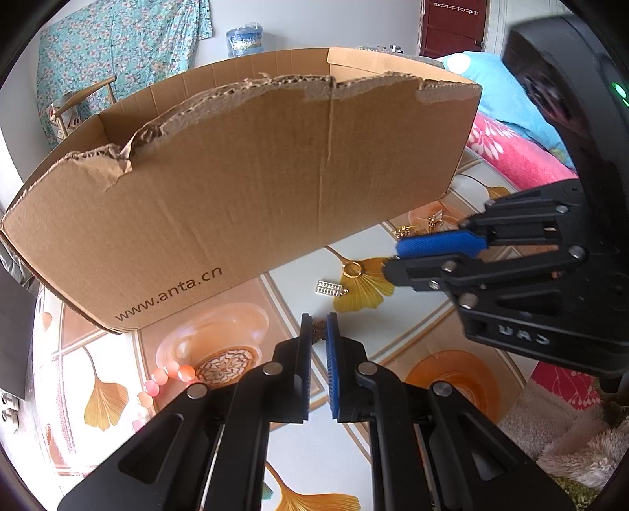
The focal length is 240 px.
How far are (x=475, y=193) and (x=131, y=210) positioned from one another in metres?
0.271

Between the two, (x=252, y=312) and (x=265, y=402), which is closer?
(x=265, y=402)

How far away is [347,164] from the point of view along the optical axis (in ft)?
0.376

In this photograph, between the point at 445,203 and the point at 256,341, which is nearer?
the point at 256,341

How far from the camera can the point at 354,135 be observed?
101mm

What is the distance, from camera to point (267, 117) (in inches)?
2.98

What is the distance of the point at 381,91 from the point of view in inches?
3.40

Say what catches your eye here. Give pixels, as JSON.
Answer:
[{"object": "pink bead bracelet", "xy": [165, 379]}]

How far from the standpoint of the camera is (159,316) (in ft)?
0.414

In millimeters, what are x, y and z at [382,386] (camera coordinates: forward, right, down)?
(68, 22, 39)

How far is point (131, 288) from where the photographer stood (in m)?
0.099

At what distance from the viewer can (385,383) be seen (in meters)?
0.069

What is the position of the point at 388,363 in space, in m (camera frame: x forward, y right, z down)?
(0.115, 0.038, 0.052)

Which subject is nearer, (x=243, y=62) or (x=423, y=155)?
(x=423, y=155)

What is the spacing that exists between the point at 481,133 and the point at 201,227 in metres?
0.414

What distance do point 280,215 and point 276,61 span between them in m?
0.236

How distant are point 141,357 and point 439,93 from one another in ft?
0.784

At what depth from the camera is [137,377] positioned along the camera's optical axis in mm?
107
